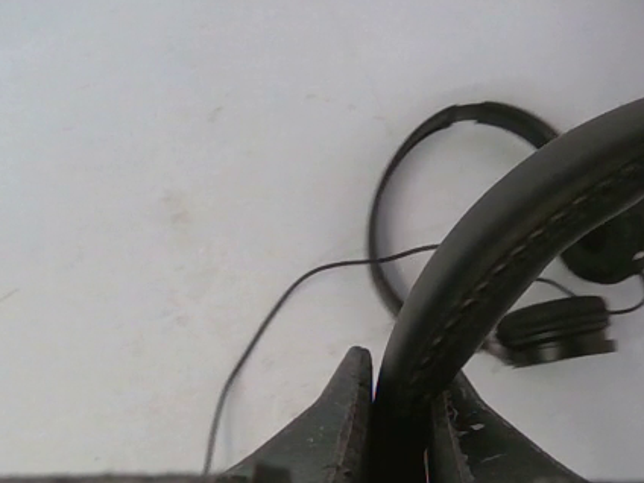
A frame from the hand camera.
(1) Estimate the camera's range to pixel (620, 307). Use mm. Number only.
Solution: 424
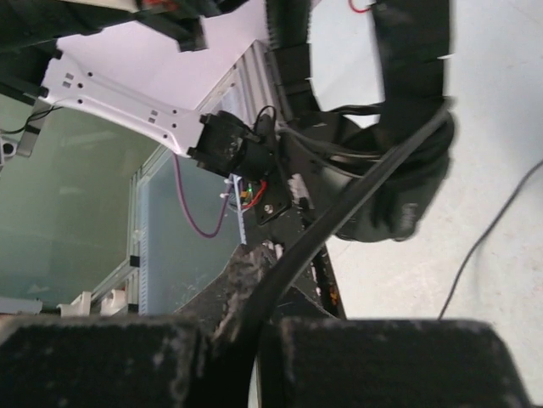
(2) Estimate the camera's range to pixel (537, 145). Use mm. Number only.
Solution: 338
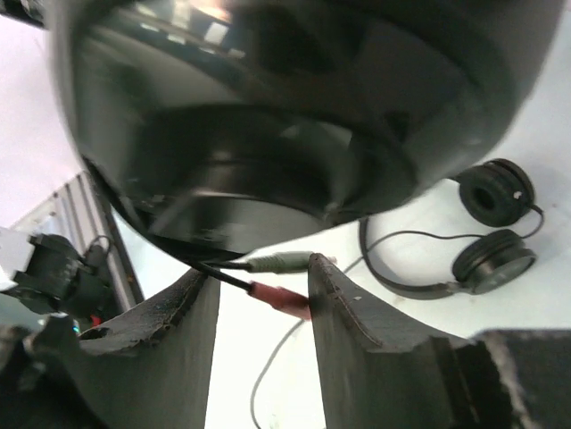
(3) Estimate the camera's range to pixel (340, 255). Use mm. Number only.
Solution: 468
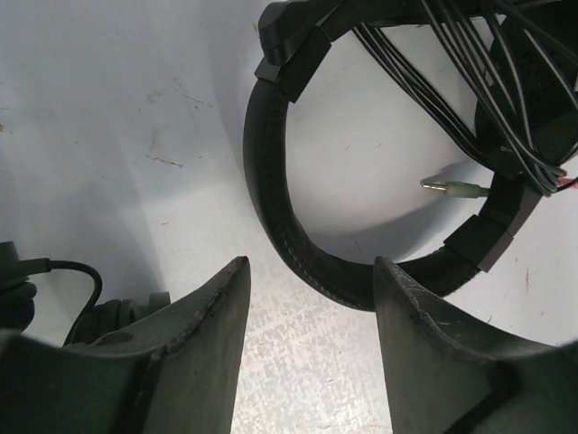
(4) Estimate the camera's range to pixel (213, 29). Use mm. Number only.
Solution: 162
